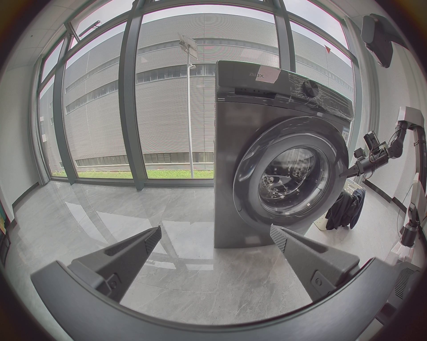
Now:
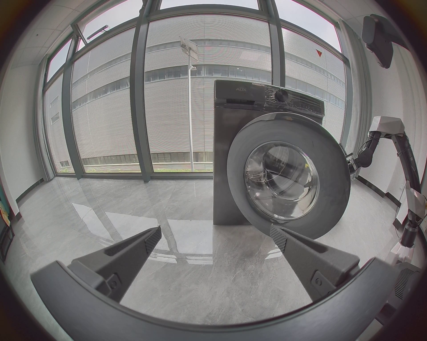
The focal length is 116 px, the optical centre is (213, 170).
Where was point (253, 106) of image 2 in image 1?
[274, 101]
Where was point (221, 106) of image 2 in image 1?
[228, 98]
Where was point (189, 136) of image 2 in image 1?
[188, 136]
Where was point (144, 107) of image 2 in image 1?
[136, 108]
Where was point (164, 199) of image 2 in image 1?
[158, 213]
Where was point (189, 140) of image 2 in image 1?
[188, 141]
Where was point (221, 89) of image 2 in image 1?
[228, 74]
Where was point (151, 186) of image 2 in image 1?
[144, 195]
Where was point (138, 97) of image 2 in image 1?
[129, 95]
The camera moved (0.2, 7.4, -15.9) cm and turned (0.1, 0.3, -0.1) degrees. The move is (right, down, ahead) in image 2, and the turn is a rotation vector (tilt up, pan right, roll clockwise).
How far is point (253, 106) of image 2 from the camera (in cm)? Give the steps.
Match in image 1: (274, 101)
Lens distortion: too large to triangulate
Estimated depth ≈ 43.7 cm
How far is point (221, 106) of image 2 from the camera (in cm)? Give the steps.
Match in image 1: (228, 98)
Lens distortion: too large to triangulate
Estimated depth ≈ 44.5 cm
